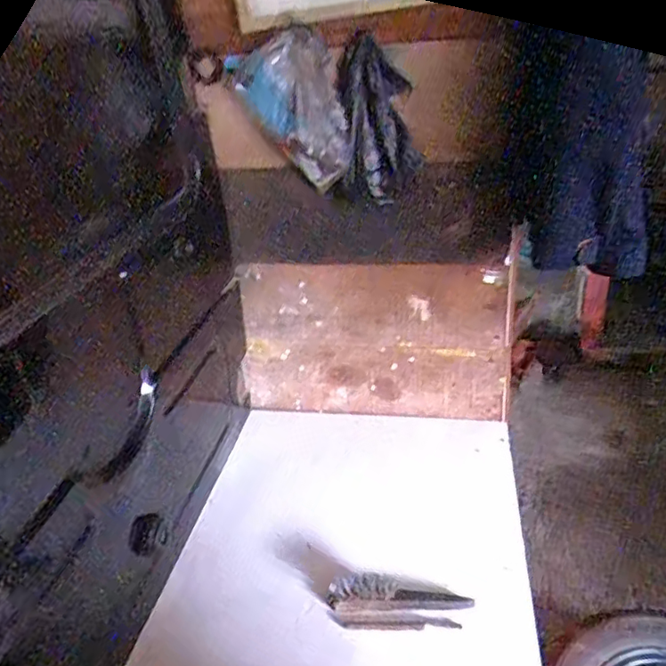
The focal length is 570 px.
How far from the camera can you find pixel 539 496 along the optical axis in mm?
1645

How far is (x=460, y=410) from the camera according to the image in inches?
46.29

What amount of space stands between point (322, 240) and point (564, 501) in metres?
1.061

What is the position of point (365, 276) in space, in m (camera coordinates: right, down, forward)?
(0.060, -0.105, 1.061)

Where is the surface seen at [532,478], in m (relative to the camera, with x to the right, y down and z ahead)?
(0.573, 0.417, 1.634)

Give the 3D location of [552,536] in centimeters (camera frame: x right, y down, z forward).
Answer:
(63.3, 58.7, 164.4)

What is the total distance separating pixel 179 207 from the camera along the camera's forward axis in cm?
106.8

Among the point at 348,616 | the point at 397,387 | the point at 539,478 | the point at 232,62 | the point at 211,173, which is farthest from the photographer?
the point at 539,478

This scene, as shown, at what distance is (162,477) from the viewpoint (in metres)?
0.915

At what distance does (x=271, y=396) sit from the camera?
1241 mm

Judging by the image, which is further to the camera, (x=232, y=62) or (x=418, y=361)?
(x=418, y=361)

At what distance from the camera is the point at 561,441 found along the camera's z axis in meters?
1.530

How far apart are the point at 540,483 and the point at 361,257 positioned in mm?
935

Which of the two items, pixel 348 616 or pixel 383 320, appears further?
pixel 383 320

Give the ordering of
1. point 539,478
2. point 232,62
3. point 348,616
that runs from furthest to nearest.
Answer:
point 539,478 → point 232,62 → point 348,616

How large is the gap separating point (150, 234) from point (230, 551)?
58.9 centimetres

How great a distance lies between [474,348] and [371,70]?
1.753 feet

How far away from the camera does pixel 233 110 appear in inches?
37.78

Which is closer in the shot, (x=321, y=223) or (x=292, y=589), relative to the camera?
(x=292, y=589)

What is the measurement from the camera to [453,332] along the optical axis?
3.585 feet

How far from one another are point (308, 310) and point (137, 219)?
362mm

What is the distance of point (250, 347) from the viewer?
119.7 cm

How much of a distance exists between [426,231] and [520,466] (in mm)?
946
